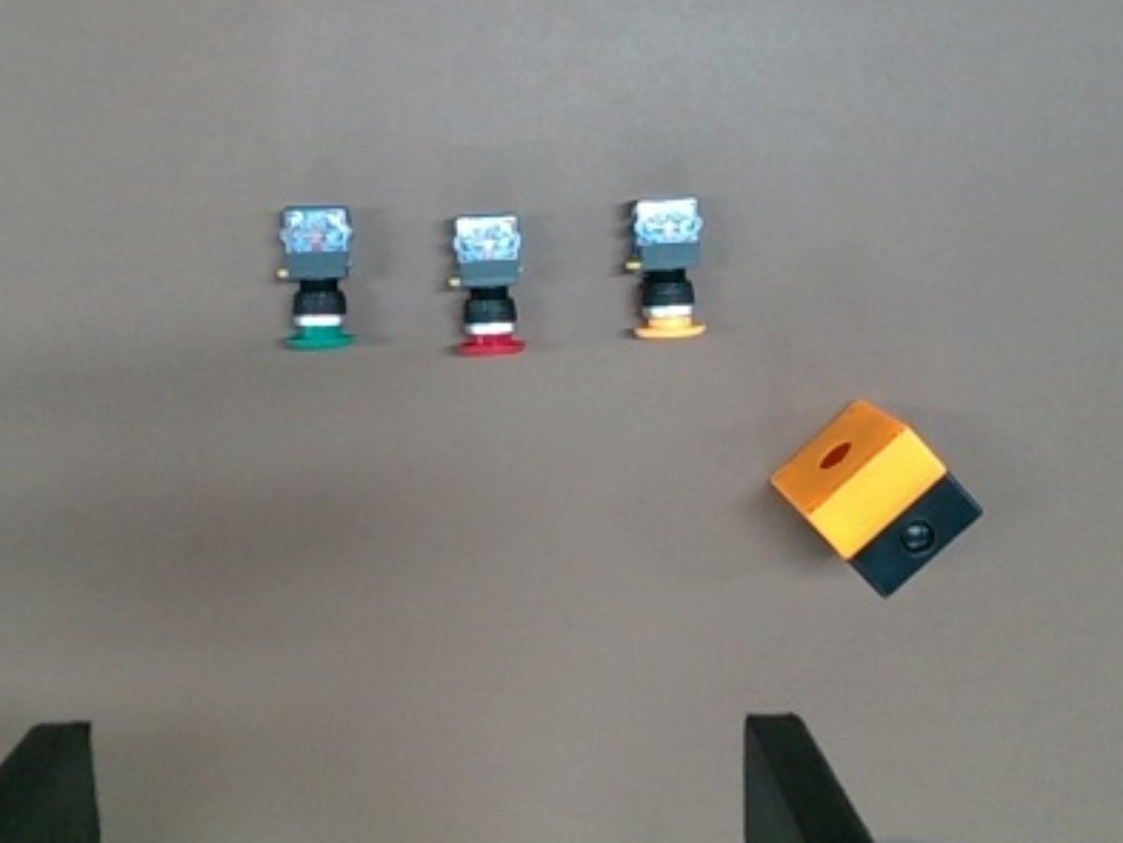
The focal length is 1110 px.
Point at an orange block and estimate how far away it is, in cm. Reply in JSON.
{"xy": [870, 467], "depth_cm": 57.6}
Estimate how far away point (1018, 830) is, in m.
0.696
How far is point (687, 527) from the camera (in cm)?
65.6
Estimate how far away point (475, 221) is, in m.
0.601
